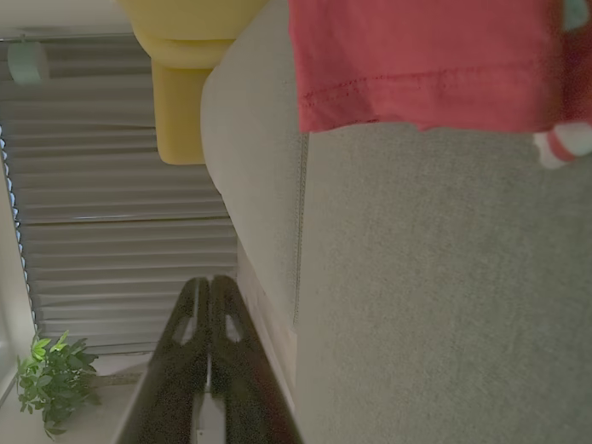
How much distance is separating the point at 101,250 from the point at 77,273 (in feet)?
1.17

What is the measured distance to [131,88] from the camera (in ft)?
11.03

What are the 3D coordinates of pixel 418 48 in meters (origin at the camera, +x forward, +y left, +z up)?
(0.160, -0.041, 0.059)

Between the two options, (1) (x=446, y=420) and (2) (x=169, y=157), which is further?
(2) (x=169, y=157)

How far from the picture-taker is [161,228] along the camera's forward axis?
374.6 centimetres

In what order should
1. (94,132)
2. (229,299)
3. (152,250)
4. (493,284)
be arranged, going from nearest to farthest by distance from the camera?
(229,299) < (493,284) < (94,132) < (152,250)

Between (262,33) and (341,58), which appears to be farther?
(262,33)

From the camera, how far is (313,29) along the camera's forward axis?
19.6 cm

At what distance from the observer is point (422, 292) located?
212 mm

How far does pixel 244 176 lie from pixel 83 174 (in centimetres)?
312.6

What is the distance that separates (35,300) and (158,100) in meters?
2.43

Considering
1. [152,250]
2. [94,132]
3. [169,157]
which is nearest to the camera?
[169,157]

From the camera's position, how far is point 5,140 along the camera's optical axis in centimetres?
318.8

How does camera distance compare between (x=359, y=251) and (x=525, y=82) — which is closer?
(x=525, y=82)

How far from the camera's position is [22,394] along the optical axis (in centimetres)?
295.9

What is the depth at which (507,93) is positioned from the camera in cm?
13.2

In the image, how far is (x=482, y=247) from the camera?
177 millimetres

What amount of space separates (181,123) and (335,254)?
2.62 meters

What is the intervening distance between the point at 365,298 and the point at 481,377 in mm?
95

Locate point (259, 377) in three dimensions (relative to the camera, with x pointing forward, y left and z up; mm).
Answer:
(70, 6, -27)

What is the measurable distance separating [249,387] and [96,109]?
3.77 meters

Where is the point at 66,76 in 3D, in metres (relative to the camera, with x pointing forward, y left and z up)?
(3.191, 1.838, 1.199)

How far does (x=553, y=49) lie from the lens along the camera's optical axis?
4.73 inches
